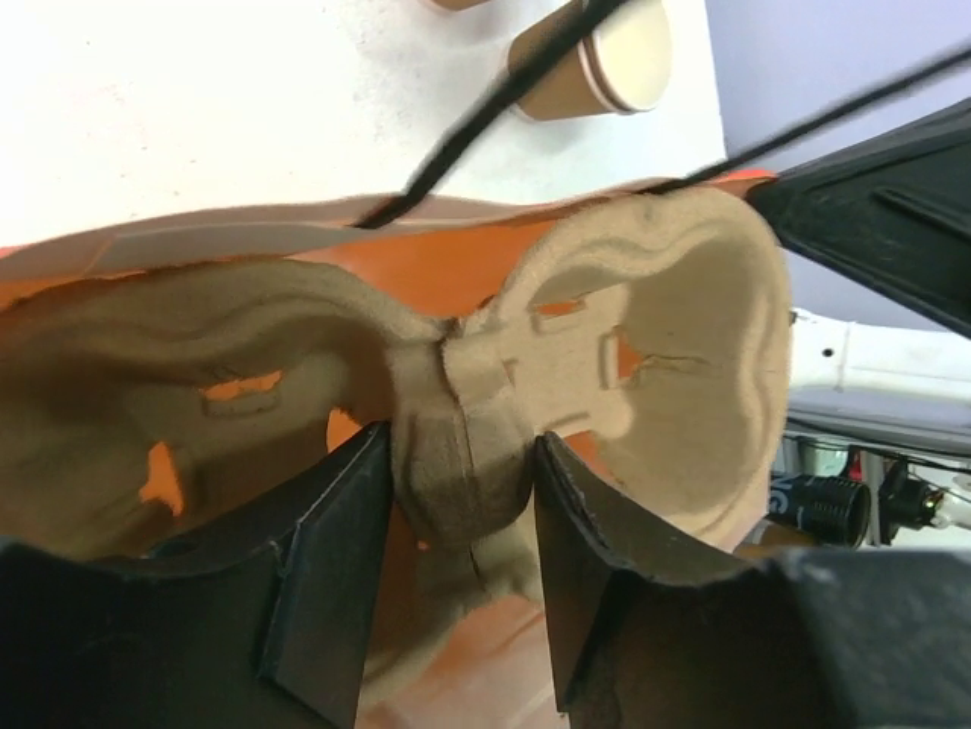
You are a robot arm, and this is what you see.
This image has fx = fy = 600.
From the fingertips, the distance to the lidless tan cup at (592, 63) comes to 12.6 in.
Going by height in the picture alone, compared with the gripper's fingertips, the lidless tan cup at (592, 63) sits higher.
